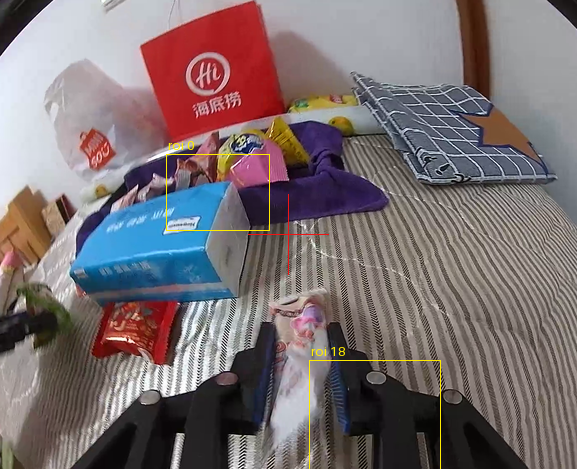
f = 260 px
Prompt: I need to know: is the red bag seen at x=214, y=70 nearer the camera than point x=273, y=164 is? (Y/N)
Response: N.

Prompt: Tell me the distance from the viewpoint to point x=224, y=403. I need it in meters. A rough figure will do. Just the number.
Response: 0.06

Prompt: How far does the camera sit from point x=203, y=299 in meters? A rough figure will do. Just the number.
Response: 0.18

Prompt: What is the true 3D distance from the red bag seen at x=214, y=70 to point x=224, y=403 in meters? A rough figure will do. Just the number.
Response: 0.47

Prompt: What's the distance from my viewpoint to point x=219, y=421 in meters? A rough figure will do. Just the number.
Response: 0.05

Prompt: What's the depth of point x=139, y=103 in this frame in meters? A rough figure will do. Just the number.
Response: 0.43

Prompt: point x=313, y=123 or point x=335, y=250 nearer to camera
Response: point x=335, y=250

